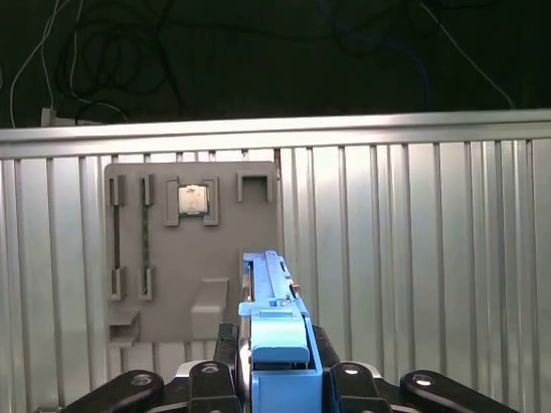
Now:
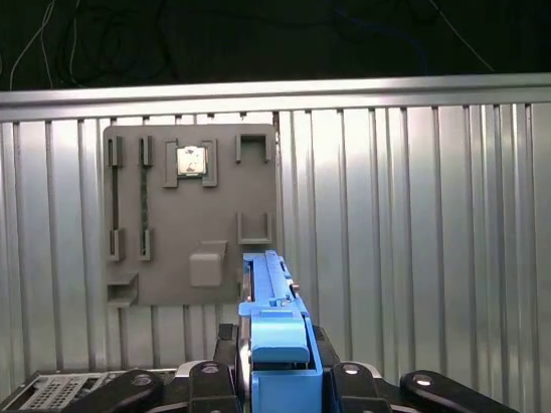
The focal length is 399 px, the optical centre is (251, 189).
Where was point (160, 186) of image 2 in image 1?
[161, 224]
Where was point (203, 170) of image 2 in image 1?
[204, 209]
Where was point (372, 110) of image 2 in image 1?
[373, 146]
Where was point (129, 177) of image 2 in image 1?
[130, 216]
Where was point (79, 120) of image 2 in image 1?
[81, 157]
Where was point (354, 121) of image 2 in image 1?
[355, 157]
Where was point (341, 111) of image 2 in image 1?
[342, 147]
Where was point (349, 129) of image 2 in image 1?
[350, 165]
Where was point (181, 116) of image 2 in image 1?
[182, 153]
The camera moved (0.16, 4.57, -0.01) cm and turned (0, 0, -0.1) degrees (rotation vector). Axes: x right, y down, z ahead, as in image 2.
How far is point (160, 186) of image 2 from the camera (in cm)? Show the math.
Match in image 1: (161, 224)
Lens distortion: small
Corrected for the turn = (161, 224) rotated by (0, 0, 0.1) degrees = (161, 224)
Shift in y = 224 − 186 = 38 px
Pixels from centre = 224 − 189 = 35 px
Depth = (focal length × move down − pixels from centre × move ahead) ÷ shift = (399 × 4.57 − 35 × (-0.01)) ÷ 38 = (1823.43 − (-0.35)) ÷ 38 = 1823.78 ÷ 38 = 48.0 cm
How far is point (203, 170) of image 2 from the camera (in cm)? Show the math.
Match in image 1: (204, 209)
Lens distortion: small
Corrected for the turn = (204, 209) rotated by (0, 0, 0.1) degrees = (204, 209)
Shift in y = 209 − 170 = 39 px
Pixels from centre = 209 − 189 = 20 px
Depth = (focal length × move down − pixels from centre × move ahead) ÷ shift = (399 × 4.57 − 20 × (-0.01)) ÷ 39 = (1823.43 − (-0.2)) ÷ 39 = 1823.63 ÷ 39 = 46.8 cm
